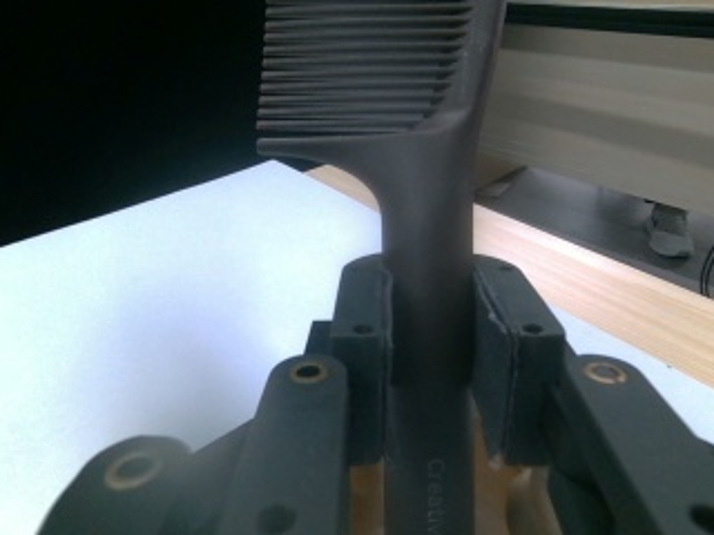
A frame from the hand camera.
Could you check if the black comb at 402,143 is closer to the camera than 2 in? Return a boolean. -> False
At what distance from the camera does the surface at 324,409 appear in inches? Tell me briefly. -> About 2.4 in.
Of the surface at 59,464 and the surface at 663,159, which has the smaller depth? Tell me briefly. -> Closer: the surface at 59,464
